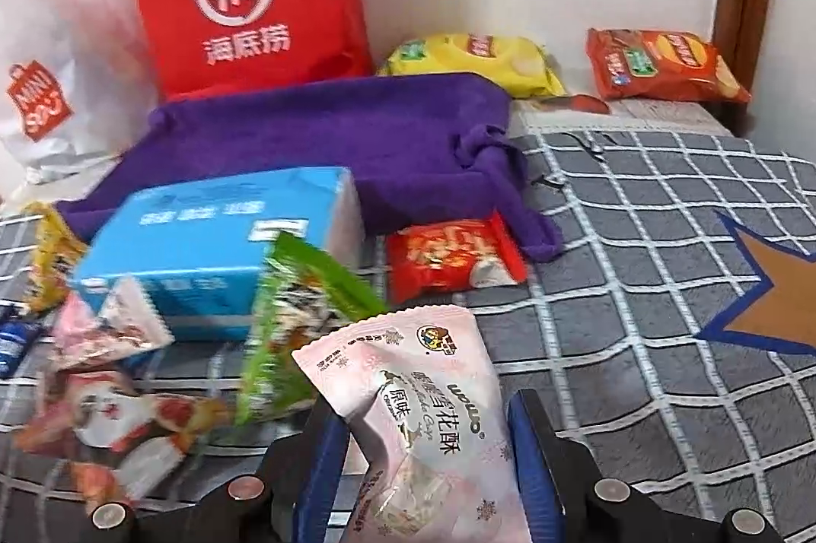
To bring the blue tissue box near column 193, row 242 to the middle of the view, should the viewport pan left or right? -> left
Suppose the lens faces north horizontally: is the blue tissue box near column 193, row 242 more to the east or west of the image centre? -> west
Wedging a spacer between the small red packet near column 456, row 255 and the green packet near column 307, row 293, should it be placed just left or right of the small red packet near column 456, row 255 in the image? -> left
